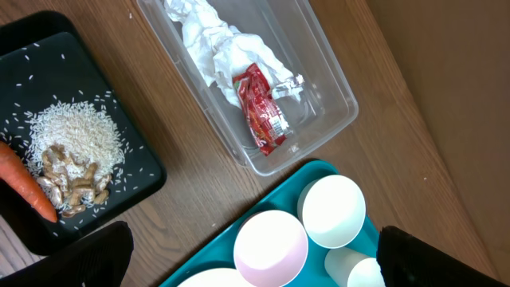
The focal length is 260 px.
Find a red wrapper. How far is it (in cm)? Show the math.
Pixel: (266, 120)
Endpoints: (243, 73), (277, 145)
Span in pixels = sqrt((277 - 243)**2 + (145 - 73)**2) = 80 px
Actual span ~ 12.5 cm
Distance = focal length * actual span / span in pixels = 260 * 12.5 / 80 = 40.6 cm
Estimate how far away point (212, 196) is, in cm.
41.8
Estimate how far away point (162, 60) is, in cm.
39.9
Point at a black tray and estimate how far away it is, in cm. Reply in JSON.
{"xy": [66, 74], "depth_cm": 35.8}
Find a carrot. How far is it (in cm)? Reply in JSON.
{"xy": [14, 174], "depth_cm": 32.5}
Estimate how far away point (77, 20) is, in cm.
36.6
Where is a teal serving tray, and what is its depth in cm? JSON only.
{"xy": [215, 256], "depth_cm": 41.4}
